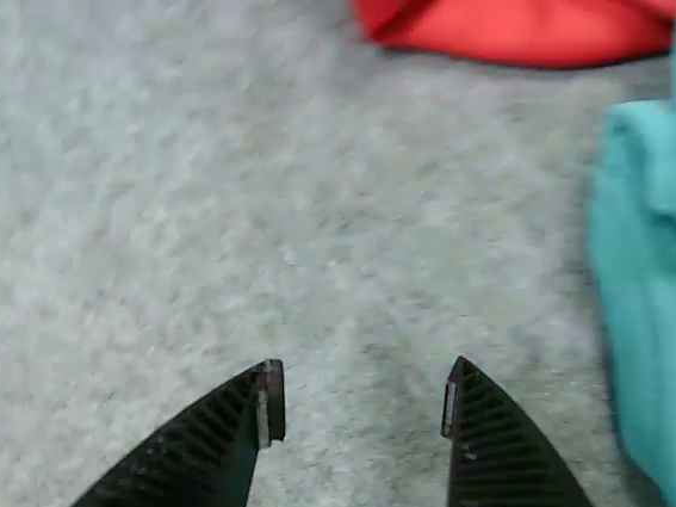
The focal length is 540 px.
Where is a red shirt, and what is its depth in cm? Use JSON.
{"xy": [518, 30], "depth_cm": 15.6}
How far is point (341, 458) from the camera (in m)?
0.17
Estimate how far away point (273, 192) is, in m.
0.17
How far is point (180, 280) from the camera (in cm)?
17.5
